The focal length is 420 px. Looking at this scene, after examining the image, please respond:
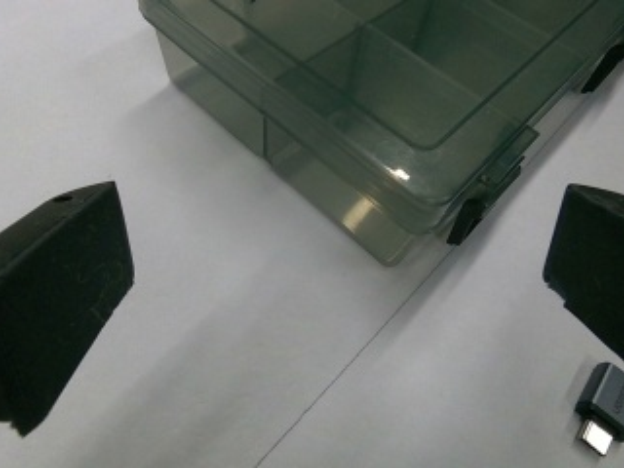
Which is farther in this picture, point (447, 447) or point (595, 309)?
point (447, 447)

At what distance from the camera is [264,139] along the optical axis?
0.505 feet

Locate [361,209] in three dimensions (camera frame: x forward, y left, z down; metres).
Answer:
(0.139, -0.016, -0.008)

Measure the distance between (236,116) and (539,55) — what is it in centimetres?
10.8

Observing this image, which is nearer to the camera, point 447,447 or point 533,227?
point 447,447

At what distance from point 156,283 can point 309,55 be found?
0.296 feet

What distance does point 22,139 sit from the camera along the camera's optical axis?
0.537 feet

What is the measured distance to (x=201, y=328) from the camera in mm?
135

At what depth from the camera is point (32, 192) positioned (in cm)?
15.3

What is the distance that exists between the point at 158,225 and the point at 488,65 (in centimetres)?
14.7

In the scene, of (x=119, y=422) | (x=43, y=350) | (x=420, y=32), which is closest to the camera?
(x=43, y=350)

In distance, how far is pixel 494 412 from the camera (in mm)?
131

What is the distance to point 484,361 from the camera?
138 millimetres

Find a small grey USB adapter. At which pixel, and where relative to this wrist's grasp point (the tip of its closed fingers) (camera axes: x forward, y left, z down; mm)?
[611, 406], offset (20, -86, 57)

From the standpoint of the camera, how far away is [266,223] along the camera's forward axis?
0.156 m

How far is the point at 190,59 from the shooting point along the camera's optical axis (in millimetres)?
157

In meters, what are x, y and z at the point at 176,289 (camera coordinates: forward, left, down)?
(0.140, 0.045, 0.018)

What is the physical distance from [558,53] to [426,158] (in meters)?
0.073
